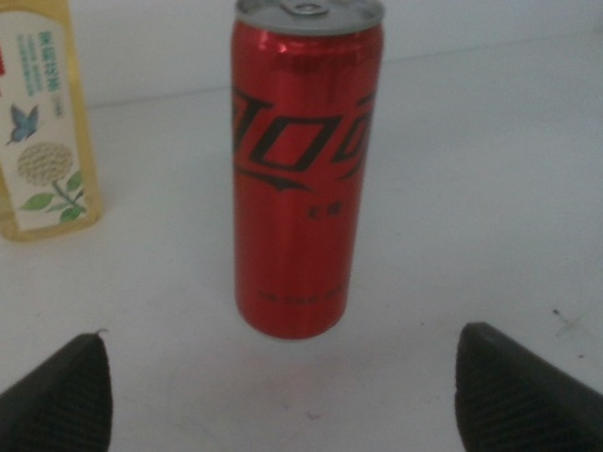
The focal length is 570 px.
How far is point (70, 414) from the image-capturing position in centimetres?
9.7

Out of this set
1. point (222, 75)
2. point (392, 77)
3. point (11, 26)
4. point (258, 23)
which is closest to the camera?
point (258, 23)

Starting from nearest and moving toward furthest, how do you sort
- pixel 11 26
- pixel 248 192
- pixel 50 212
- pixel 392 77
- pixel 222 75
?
pixel 248 192, pixel 11 26, pixel 50 212, pixel 222 75, pixel 392 77

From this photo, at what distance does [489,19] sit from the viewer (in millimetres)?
651

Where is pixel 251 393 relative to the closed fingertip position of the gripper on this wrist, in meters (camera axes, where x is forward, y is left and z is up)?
(0.125, 0.017, -0.041)

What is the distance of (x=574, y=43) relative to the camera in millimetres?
706

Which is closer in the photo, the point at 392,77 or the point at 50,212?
the point at 50,212

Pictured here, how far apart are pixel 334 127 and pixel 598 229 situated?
0.790ft

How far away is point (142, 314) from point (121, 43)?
28.8 cm

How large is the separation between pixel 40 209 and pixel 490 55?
52.6cm

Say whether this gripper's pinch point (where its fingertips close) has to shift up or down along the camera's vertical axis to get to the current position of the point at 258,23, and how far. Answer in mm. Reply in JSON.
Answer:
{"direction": "up", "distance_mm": 100}

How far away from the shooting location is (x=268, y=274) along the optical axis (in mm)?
248

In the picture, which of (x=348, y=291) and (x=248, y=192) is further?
(x=348, y=291)

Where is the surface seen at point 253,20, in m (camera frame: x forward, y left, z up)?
(0.194, 0.017, 0.070)

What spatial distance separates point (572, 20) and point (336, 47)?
641mm

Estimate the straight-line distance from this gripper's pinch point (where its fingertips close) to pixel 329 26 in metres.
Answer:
0.12

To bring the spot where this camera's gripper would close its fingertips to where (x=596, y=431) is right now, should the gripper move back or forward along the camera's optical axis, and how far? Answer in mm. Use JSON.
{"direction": "back", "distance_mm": 40}

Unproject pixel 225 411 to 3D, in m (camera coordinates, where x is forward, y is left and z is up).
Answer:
(0.236, 0.032, -0.077)

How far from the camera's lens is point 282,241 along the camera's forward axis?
0.24 m

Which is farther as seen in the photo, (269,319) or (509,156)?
(509,156)

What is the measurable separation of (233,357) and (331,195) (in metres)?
0.09

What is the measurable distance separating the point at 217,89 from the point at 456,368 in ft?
1.51

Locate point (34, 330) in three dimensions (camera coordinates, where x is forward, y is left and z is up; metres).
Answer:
(0.264, 0.127, -0.050)

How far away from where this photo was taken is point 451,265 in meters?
0.33

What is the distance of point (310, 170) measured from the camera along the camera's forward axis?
21.4 cm

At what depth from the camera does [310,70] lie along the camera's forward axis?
0.19 metres

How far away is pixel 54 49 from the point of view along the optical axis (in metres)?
0.28
